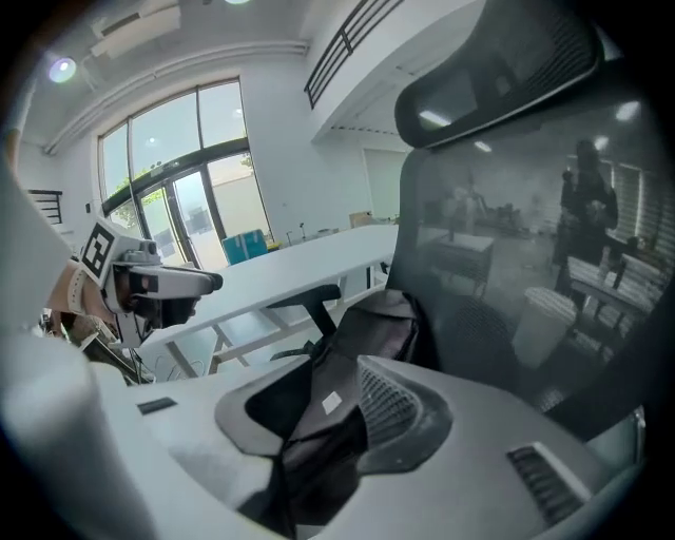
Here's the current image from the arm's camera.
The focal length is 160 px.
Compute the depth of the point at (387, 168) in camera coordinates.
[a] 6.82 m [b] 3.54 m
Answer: [b] 3.54 m
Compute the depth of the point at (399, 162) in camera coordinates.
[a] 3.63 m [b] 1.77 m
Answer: [a] 3.63 m
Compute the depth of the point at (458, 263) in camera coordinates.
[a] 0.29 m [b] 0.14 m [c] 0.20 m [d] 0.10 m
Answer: [c] 0.20 m
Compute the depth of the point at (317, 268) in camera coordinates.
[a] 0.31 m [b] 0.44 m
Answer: [b] 0.44 m
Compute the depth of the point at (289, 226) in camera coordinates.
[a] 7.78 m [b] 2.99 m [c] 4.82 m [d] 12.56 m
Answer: [b] 2.99 m
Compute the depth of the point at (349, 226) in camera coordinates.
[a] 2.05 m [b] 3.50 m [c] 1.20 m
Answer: [b] 3.50 m
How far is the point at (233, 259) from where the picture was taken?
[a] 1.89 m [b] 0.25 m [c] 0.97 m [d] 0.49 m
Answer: [a] 1.89 m
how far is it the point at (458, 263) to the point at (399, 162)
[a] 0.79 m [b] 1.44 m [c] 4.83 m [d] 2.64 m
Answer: [c] 4.83 m
